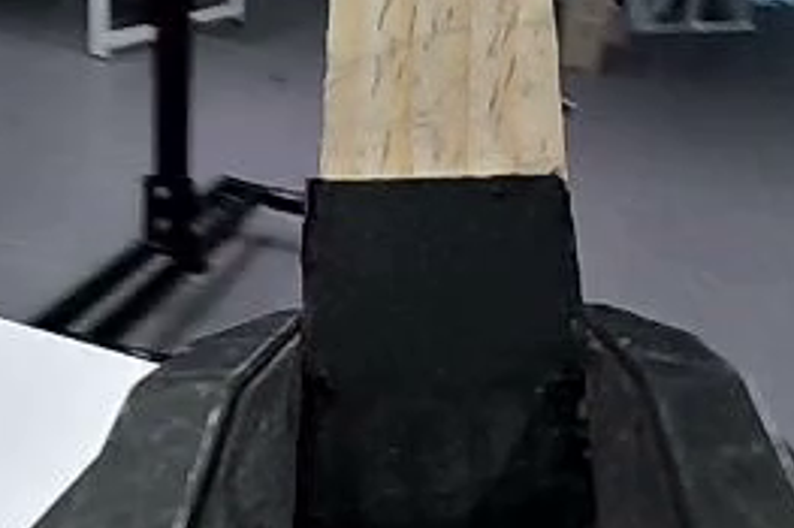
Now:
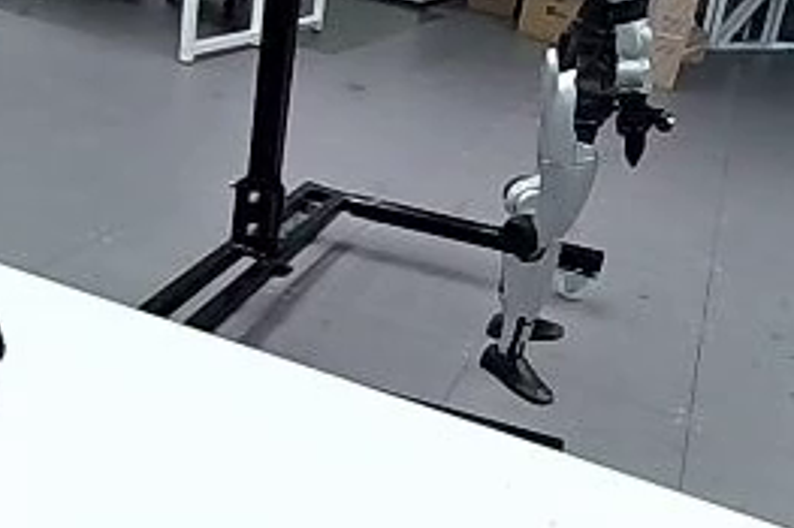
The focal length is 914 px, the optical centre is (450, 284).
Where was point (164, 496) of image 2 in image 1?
out of view
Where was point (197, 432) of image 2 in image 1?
out of view
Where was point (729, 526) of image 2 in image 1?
hidden
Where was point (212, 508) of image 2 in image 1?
out of view
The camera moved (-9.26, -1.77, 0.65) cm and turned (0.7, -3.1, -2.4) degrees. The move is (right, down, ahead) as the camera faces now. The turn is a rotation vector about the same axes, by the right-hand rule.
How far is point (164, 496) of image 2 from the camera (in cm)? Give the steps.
In image 1: out of view, so can't triangulate
Depth by eye ≈ 40.6 cm
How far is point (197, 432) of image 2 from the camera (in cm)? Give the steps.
In image 1: out of view, so can't triangulate
Depth by eye ≈ 44.9 cm
